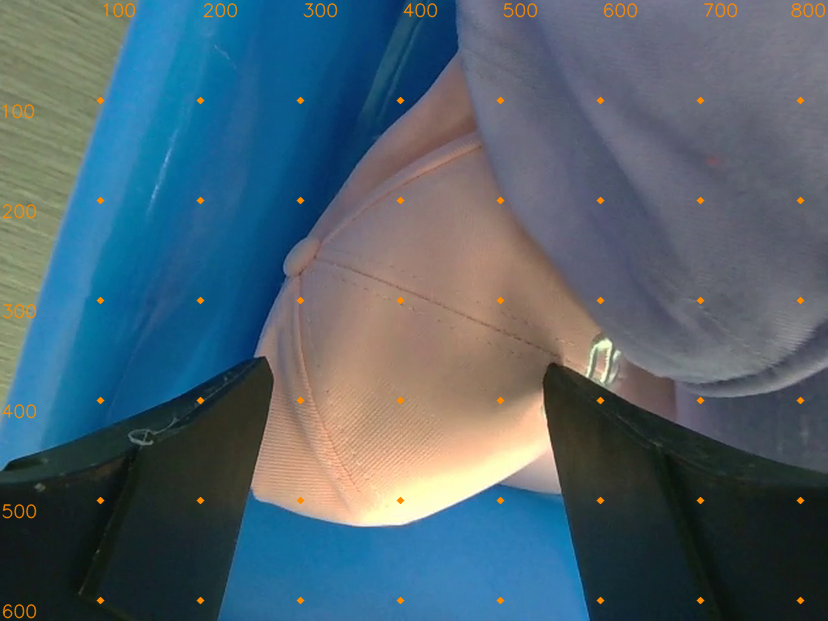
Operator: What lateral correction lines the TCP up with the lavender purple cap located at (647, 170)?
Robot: Right: 5.3 cm.
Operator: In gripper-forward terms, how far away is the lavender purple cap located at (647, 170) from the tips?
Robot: About 1.1 cm.
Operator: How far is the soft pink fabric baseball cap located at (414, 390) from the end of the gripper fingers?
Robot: About 0.9 cm.
